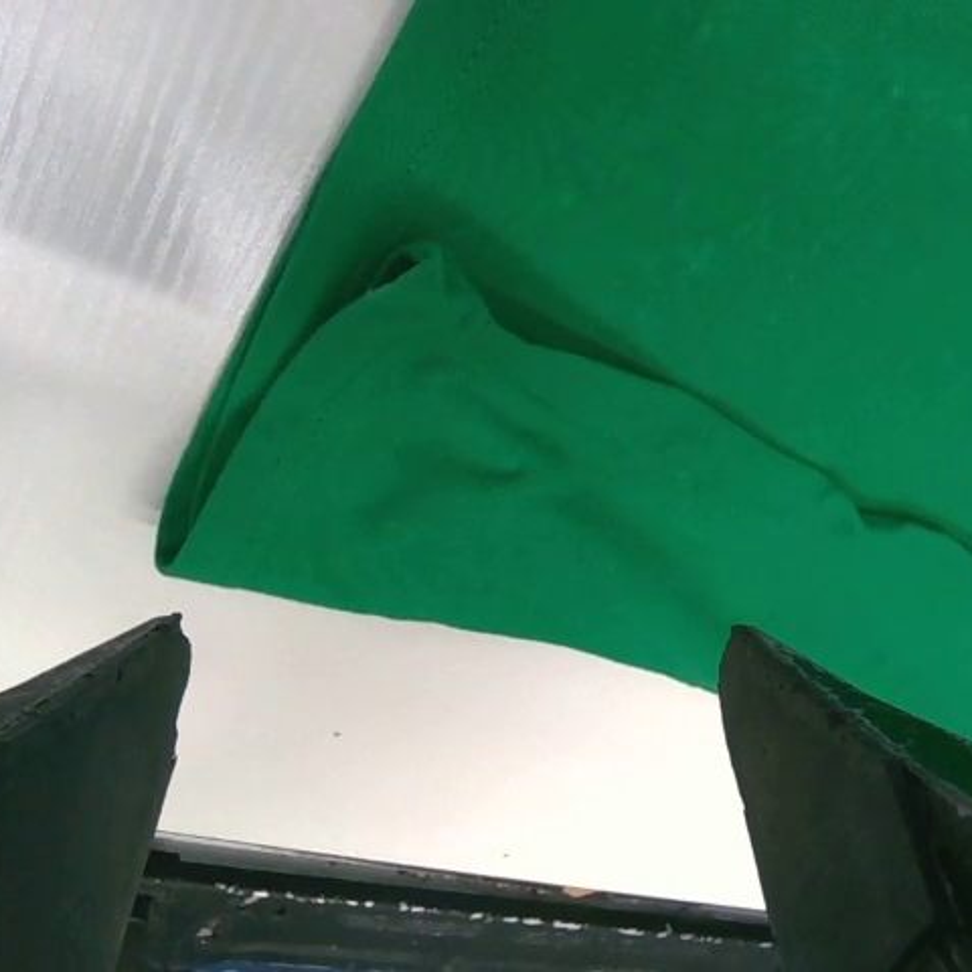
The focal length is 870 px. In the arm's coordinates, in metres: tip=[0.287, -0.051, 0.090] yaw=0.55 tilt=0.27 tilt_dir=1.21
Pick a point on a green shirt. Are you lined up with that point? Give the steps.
Green shirt: pixel (845, 304)
Spot straight below the gripper: (398, 406)
Offset right in the picture ≈ 0.114 m
Offset up in the picture ≈ 0.015 m
Picture right, in the arm's axes = (cos(yaw), sin(yaw)) = (cos(0.55), sin(0.55)) = (0.853, 0.523)
Picture up, in the arm's axes = (-sin(yaw), cos(yaw)) = (-0.523, 0.853)
Move = offset right × picture right + offset up × picture up = 0.114 × (0.853, 0.523) + 0.015 × (-0.523, 0.853) = (0.089, 0.072) m
Goal = tip + move = (0.287, -0.051) + (0.089, 0.072) = (0.376, 0.021) m
Length of the move = √(0.089² + 0.072²) = 0.114 m
Lined up (within 0.02 m)? 0.114 ≥ 0.02, so no
